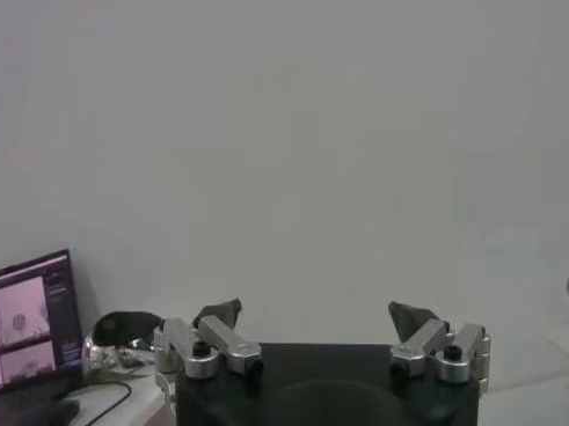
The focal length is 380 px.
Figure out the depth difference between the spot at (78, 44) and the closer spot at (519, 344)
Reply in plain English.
Roughly 5.4 inches.

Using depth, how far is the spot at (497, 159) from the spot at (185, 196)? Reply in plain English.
That's roughly 22.3 inches.

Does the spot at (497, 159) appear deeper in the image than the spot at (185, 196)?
Nope.

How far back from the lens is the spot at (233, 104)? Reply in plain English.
It's about 28.0 inches away.

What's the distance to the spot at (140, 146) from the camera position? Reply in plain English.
I'd say 29.9 inches.

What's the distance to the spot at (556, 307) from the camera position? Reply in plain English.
The spot at (556, 307) sits about 24.3 inches away.

